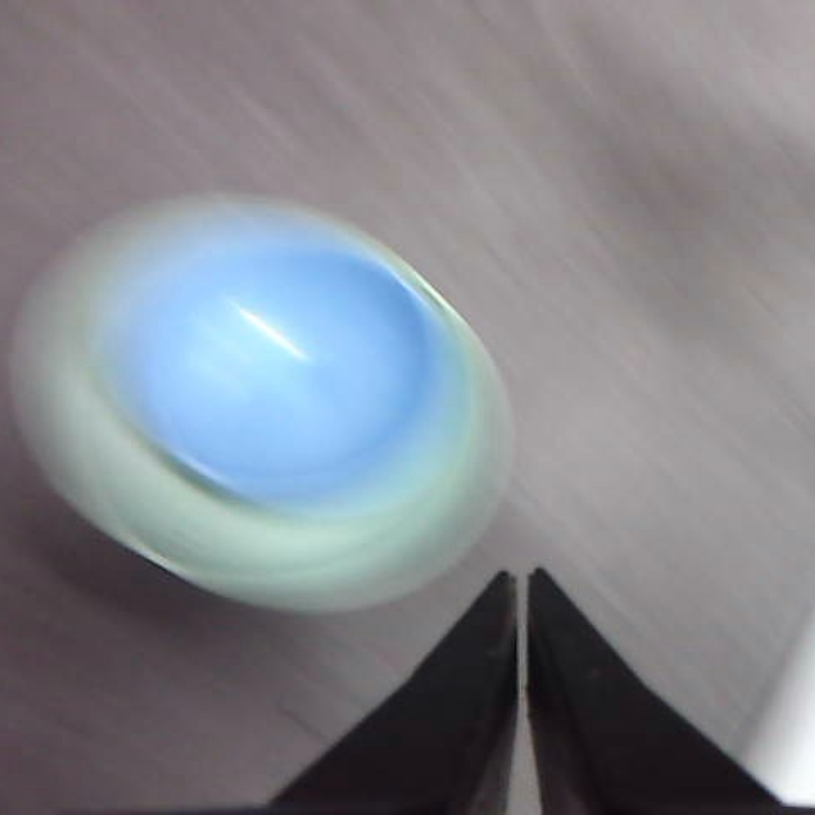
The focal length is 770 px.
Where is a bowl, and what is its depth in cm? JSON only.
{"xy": [274, 364], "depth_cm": 35.0}
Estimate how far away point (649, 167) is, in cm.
58.7
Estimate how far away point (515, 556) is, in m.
0.382
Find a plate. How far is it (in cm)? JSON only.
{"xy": [401, 542], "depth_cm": 36.1}
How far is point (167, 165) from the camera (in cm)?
45.5
